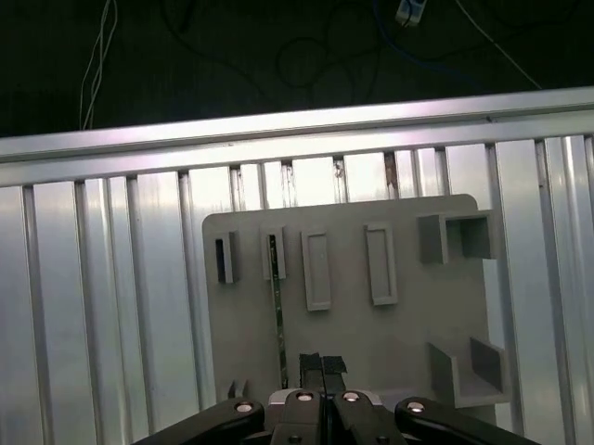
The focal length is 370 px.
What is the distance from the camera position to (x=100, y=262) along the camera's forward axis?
10.97 inches

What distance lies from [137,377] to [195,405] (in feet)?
0.159

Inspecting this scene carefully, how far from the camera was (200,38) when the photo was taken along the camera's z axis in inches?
43.90

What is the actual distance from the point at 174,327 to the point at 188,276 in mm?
40

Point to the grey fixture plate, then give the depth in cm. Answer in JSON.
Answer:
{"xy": [400, 343], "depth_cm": 27.2}

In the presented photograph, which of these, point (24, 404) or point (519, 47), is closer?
point (24, 404)

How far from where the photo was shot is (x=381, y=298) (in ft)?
0.860

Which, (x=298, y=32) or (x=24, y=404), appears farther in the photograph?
(x=298, y=32)

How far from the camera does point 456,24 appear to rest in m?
1.130

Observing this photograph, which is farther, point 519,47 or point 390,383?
point 519,47

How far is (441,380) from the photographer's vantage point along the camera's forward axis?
25.5 cm

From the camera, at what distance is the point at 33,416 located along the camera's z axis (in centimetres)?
27.5

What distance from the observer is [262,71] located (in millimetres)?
1116

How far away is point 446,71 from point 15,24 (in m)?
1.337

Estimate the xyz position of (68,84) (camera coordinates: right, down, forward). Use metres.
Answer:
(-0.694, -0.438, 1.111)

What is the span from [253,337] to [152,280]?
88mm

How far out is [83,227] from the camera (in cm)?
28.1

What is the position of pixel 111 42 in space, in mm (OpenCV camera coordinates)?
(-563, -570, 1115)
